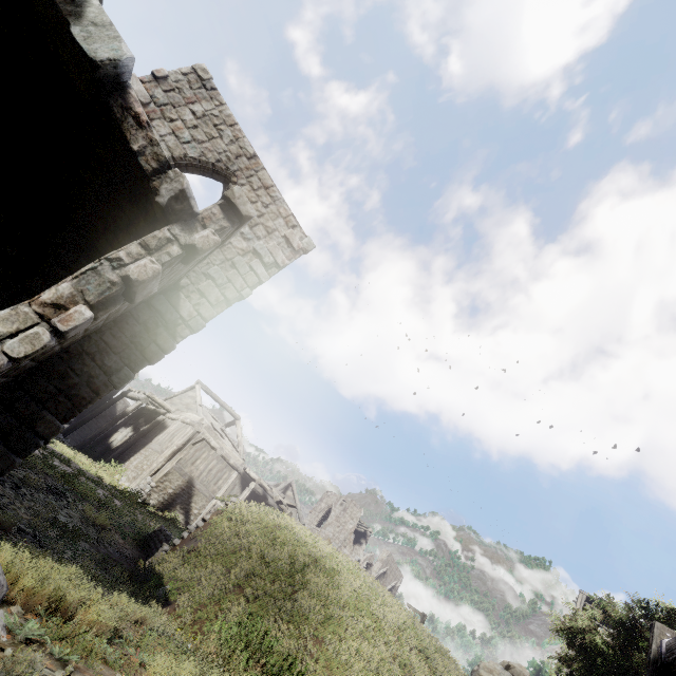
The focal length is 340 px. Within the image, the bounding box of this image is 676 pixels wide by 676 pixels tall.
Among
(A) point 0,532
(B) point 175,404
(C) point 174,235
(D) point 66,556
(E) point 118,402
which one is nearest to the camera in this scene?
(C) point 174,235

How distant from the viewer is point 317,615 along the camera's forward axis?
254 inches

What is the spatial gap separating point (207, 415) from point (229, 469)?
416cm

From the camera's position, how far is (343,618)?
6559mm

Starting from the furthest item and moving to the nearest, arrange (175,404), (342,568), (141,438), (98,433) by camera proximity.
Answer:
(175,404), (141,438), (98,433), (342,568)

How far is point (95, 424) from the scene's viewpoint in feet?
119

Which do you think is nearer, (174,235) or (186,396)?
(174,235)

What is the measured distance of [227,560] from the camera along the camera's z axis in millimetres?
8469

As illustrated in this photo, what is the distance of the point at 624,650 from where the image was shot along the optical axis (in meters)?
11.3

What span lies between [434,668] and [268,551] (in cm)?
462

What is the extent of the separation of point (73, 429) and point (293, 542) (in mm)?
24313

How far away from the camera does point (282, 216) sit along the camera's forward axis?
10977 millimetres

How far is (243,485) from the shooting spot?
24.9 m

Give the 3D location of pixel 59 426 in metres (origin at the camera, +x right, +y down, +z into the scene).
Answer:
(-5.85, 1.85, 7.10)

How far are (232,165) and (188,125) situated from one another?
56.7 inches

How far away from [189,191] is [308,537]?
9.37m

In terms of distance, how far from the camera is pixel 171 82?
30.0 ft

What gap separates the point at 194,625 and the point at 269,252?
29.7ft

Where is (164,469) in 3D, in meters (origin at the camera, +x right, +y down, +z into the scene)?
(-9.94, 7.53, 19.34)

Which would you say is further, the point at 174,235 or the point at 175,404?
the point at 175,404

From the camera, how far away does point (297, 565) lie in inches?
314

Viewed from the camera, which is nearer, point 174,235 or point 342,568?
point 174,235

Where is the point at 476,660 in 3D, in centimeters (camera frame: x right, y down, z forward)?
(3018, 7011, 7344)
